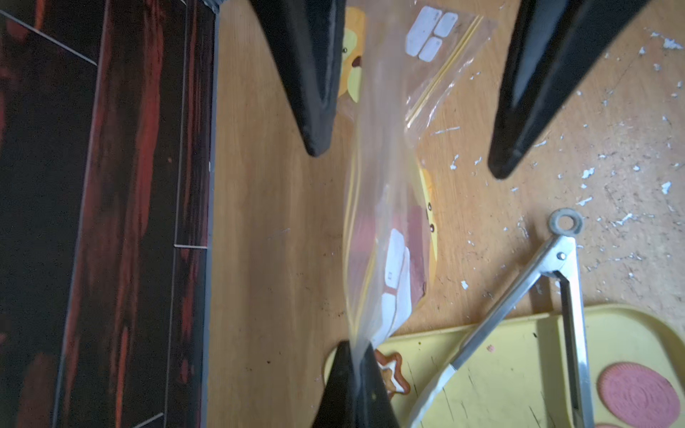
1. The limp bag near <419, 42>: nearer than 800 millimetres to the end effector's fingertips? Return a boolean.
true
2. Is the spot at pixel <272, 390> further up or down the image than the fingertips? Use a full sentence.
The spot at pixel <272, 390> is further down in the image.
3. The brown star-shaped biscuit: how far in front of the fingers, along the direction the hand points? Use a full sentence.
Along the gripper's pointing direction, the brown star-shaped biscuit lies ahead of the fingertips by 85 millimetres.
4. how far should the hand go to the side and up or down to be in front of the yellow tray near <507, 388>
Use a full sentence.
To face the yellow tray head-on, the hand should translate 139 millimetres to the right and 136 millimetres down.
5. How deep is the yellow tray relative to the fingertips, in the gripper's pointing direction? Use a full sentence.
The approach-axis offset between the TCP and the yellow tray is 63 millimetres.
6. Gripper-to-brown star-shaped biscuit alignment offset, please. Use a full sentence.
For a straight-on approach to the brown star-shaped biscuit, shift the end effector 46 millimetres to the right and 164 millimetres down.
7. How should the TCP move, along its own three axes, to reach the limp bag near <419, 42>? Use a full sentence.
Using the gripper's own axes, the move from the fingertips to the limp bag near <419, 42> is 85 millimetres to the right, 134 millimetres up and 293 millimetres forward.
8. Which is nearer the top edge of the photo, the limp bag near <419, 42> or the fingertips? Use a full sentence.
The limp bag near <419, 42> is nearer the top of the photo than the fingertips.
